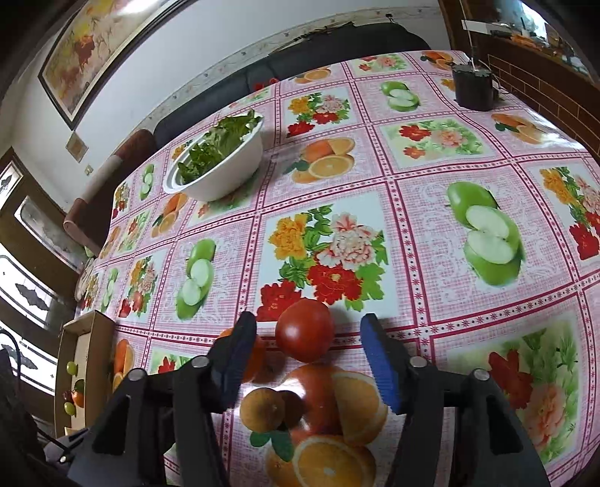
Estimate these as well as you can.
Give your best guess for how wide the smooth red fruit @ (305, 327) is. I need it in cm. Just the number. 3.1
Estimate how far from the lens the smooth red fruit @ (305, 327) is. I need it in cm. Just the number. 11.2
